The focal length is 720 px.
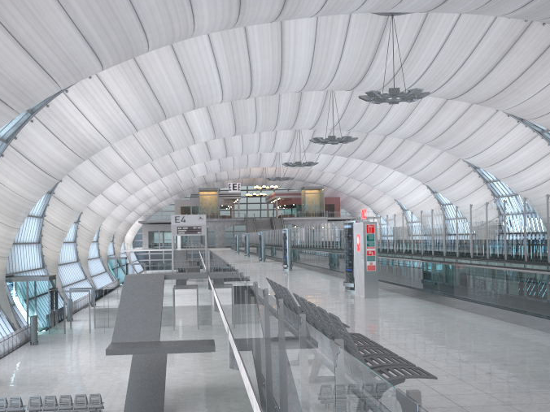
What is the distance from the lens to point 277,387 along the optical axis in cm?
487

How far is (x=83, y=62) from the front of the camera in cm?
2929

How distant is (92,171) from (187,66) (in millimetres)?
22312

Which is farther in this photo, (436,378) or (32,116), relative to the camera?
(32,116)

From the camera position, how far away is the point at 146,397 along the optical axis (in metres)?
26.8

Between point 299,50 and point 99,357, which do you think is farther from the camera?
point 299,50

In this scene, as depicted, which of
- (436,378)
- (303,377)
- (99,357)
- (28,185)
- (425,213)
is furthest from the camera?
(28,185)

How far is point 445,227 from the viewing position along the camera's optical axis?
64.5 feet

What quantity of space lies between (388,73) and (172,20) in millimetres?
22035

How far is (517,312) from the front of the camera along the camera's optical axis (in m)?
11.7

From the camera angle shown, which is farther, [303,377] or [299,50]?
[299,50]

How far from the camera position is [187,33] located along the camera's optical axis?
31.6m

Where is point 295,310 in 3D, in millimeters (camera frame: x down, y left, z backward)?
(1234, -245, -8510)

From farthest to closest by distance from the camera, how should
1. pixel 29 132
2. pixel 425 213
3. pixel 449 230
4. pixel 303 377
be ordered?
pixel 29 132
pixel 425 213
pixel 449 230
pixel 303 377

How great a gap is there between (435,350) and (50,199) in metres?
56.6

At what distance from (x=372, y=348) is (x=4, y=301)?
1757 inches

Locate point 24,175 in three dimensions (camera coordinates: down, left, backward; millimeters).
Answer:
(-1859, 15492, -44500)

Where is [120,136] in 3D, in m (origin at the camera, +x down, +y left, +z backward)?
(-4.66, 10.29, -48.13)

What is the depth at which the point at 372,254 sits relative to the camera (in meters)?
17.2

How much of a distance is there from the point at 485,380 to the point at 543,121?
1931 inches

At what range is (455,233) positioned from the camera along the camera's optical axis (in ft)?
62.1

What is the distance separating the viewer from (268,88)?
4867 cm

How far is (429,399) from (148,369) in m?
23.8
